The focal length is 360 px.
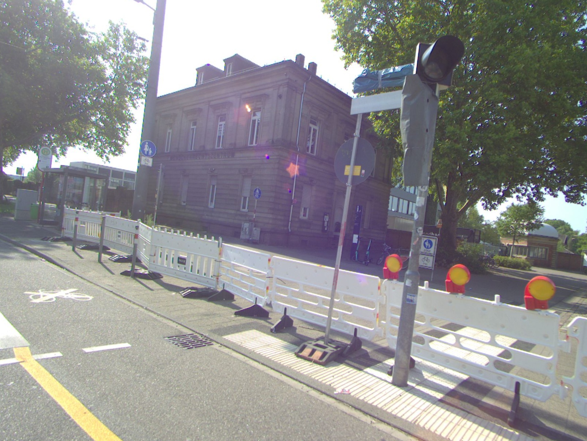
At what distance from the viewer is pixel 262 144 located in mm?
21554

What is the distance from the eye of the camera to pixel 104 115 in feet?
107

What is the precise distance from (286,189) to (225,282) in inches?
491

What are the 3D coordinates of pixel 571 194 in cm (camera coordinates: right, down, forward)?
(1960, -177, 2464)

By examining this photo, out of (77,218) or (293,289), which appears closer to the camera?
(293,289)

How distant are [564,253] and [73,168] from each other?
4830cm

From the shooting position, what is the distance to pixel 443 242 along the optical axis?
24.1 meters

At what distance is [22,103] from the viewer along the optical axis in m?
22.2

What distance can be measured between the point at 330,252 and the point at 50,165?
14.7 m

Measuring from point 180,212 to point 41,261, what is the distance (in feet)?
59.6

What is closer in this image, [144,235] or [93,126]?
[144,235]

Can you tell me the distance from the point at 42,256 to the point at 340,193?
19.5 meters

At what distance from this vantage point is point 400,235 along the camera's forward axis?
3199cm

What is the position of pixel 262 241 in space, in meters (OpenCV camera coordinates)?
(-1.73, 1.16, 20.49)

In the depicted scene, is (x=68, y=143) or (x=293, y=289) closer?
(x=293, y=289)

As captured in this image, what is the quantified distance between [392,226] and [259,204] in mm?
16123

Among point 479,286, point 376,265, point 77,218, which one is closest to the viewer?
point 77,218

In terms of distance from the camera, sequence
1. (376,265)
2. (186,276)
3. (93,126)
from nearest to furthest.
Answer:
(186,276) → (376,265) → (93,126)

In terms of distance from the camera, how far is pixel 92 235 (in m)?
13.5

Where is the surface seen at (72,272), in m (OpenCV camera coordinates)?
(-4.76, 1.08, 8.05)

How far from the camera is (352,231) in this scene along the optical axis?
25930mm

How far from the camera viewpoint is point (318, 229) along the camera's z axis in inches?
911

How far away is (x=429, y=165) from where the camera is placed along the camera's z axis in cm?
353
